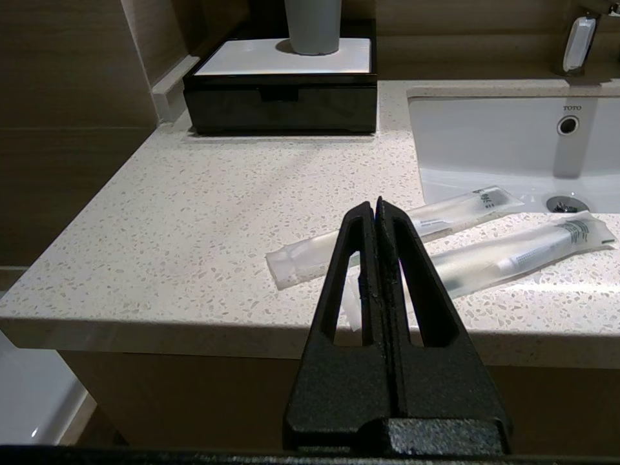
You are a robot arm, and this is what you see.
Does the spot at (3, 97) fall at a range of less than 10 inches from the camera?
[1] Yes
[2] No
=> 2
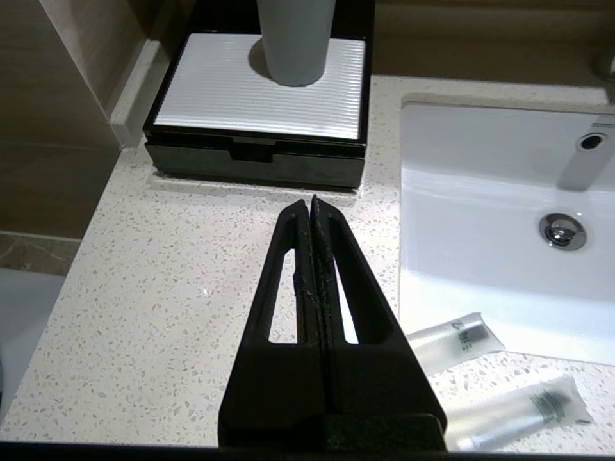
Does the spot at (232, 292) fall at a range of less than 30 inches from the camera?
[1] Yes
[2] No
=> 1
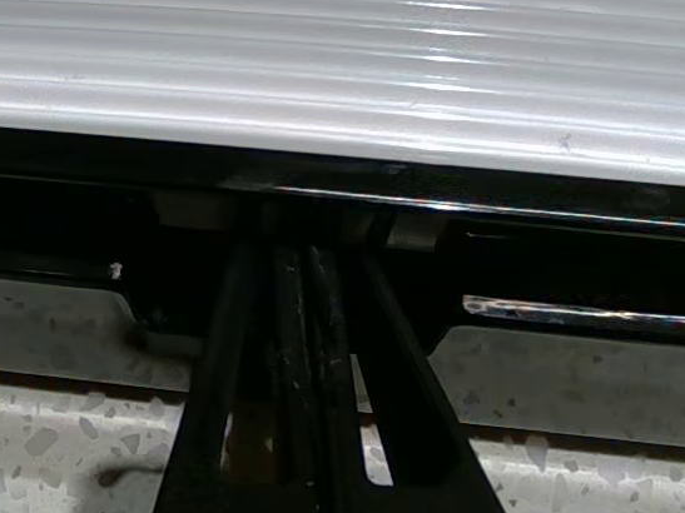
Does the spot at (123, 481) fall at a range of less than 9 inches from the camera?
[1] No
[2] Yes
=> 2
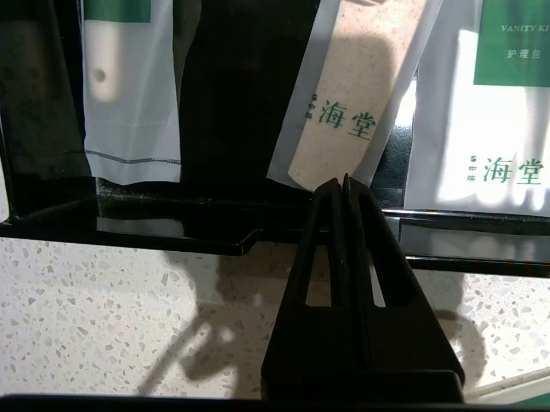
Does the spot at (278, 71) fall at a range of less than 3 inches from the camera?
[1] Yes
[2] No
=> 2
